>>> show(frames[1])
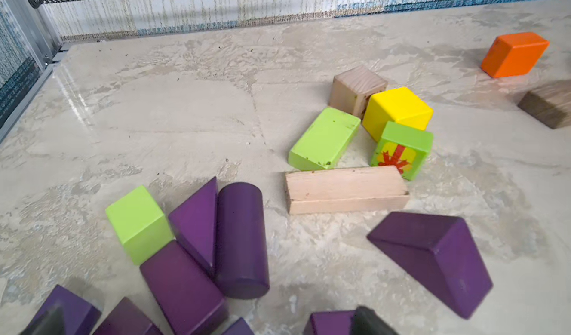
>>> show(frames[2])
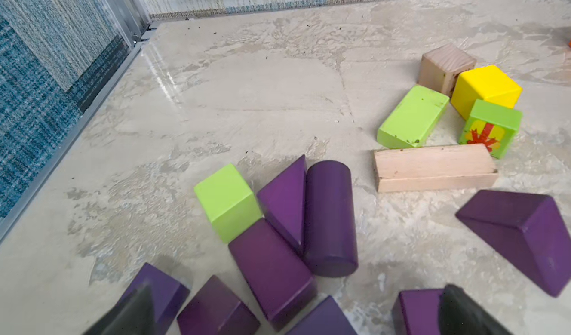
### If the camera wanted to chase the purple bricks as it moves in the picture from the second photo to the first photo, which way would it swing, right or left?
Left.

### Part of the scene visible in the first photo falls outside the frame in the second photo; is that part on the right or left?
Right.

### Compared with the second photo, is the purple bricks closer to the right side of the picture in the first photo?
No.

